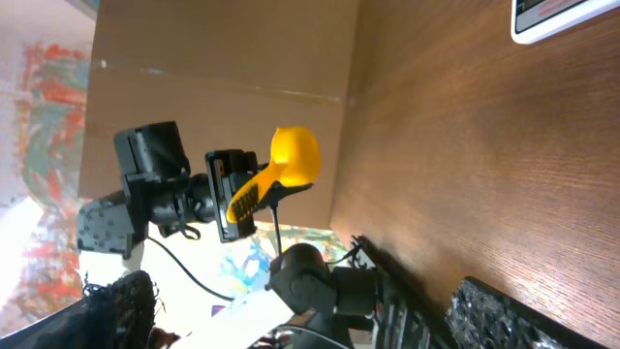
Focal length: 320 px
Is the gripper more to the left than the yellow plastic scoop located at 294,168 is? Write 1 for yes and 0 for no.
0

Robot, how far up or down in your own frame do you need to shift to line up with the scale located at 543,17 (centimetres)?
8.0 up

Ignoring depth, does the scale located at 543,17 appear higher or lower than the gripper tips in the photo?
higher

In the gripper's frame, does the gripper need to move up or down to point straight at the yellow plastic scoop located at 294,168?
down

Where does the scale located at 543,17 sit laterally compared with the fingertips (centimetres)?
16.2 right

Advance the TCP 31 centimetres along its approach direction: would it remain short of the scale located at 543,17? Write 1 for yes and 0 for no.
0

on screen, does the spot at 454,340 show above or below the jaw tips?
below

